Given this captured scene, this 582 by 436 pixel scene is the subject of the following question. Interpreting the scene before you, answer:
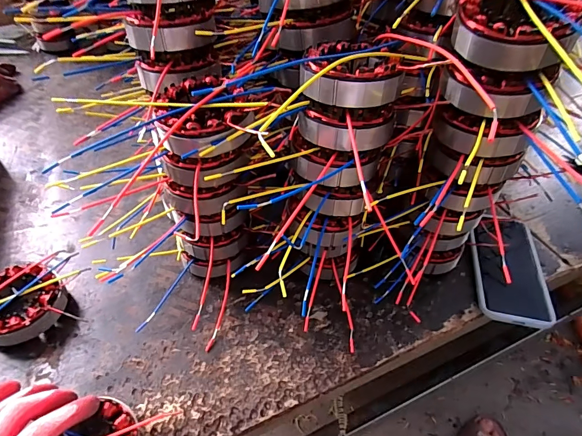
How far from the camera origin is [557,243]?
0.51m

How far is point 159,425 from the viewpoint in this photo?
0.34 metres

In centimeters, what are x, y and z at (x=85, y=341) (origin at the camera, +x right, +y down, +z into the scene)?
(-22.5, 13.5, 40.1)

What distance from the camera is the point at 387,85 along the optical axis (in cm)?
29.2

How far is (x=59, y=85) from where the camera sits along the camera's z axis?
778 mm

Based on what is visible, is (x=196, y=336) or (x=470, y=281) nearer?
(x=196, y=336)

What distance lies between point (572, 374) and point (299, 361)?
35.43 inches

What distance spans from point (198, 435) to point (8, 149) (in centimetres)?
57.7

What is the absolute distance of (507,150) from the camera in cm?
31.9

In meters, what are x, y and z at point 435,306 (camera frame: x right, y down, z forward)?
(0.174, 0.107, 0.443)

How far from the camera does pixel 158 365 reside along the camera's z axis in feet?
1.27

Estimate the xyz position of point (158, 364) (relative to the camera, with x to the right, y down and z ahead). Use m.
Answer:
(-0.140, 0.155, 0.387)

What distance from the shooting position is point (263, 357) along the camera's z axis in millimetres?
393

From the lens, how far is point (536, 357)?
0.94 metres

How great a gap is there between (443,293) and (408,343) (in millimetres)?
90

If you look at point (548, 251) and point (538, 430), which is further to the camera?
point (538, 430)

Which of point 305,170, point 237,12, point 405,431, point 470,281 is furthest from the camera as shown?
point 405,431

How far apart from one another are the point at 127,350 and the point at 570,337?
1095 millimetres

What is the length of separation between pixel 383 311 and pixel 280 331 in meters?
0.12

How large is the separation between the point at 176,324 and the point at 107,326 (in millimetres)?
77

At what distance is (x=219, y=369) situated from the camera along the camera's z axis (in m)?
0.38

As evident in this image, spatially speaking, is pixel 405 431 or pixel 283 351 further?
pixel 405 431

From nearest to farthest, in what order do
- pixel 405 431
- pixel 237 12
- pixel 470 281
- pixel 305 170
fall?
pixel 305 170 < pixel 237 12 < pixel 470 281 < pixel 405 431
